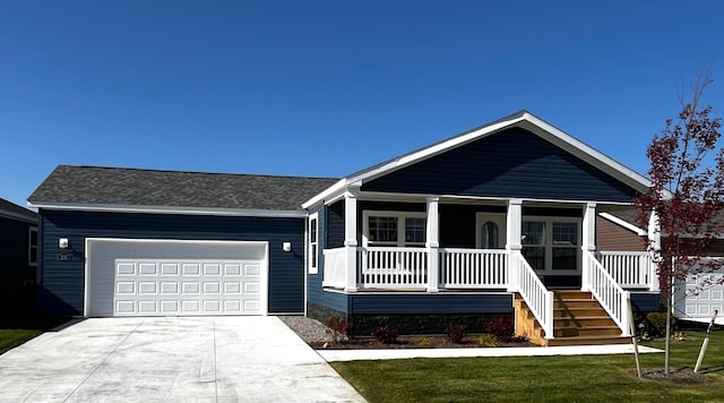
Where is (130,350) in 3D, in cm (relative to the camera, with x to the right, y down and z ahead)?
(-430, 277, 1235)

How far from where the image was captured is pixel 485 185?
15539 mm

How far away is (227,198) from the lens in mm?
20438

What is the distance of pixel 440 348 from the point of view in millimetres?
13125

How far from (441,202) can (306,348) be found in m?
5.51

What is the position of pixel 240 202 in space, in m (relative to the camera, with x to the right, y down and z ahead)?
(-3.70, 0.02, 20.22)

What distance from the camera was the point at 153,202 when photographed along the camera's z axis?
63.5ft

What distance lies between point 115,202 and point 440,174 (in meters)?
9.62

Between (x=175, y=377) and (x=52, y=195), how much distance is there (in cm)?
1123

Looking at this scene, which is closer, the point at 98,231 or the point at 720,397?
the point at 720,397

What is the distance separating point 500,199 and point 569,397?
24.8ft

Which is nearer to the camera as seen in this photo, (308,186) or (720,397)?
(720,397)

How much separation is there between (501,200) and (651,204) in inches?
233

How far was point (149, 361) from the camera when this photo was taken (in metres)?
11.0

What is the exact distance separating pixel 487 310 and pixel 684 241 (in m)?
5.67

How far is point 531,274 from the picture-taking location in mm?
14508

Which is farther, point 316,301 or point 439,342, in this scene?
point 316,301

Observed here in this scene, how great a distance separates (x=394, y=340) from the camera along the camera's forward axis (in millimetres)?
13562

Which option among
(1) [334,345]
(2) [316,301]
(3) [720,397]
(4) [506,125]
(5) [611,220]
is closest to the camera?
(3) [720,397]

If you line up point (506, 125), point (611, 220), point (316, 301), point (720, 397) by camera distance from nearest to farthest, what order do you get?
point (720, 397), point (506, 125), point (316, 301), point (611, 220)

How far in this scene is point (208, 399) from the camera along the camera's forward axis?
26.9 feet

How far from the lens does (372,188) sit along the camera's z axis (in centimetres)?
1483

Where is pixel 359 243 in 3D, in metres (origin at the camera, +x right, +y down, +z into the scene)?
(-0.07, 1.11, 17.44)
